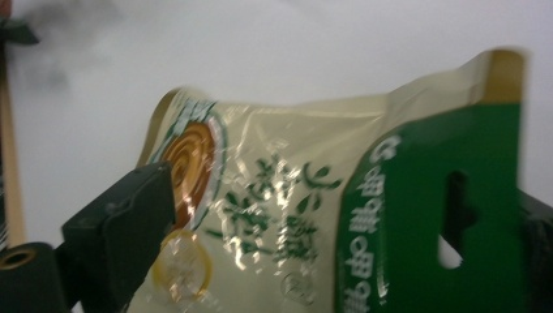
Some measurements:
From the pouch at (261, 196), how far is the spot at (90, 181)?
A) 2.0 centimetres
B) 12.1 centimetres
C) 6.6 centimetres
D) 3.6 centimetres

B

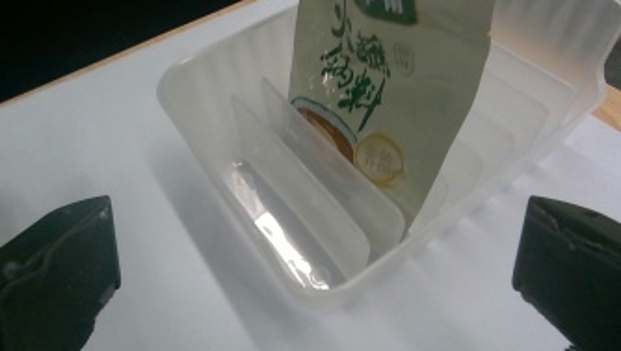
From the green-and-cream printed pouch at (383, 65), how far is the spot at (396, 303)?
A) 24.8 centimetres
B) 12.8 centimetres
C) 3.4 centimetres
D) 6.6 centimetres

B

